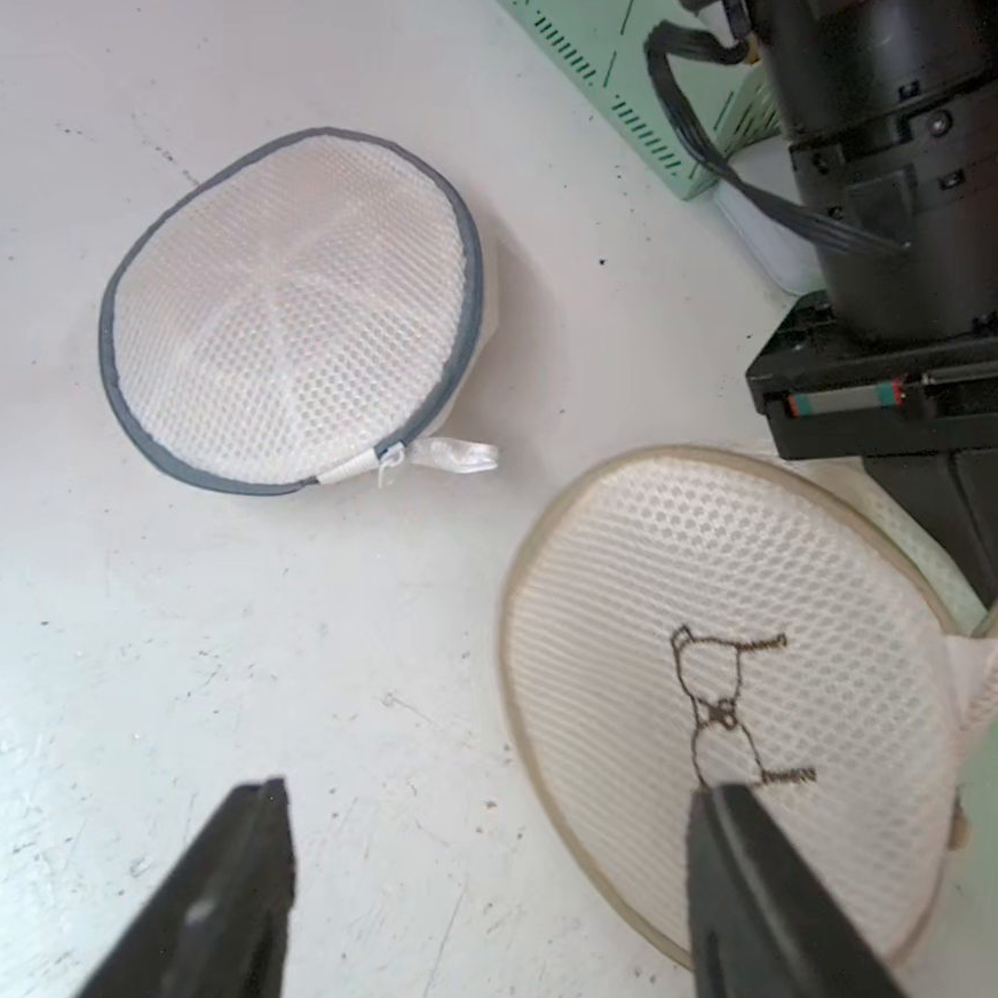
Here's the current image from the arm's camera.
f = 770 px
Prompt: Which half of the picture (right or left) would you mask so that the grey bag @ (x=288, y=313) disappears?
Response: left

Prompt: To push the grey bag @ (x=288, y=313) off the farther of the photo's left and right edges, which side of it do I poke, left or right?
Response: left

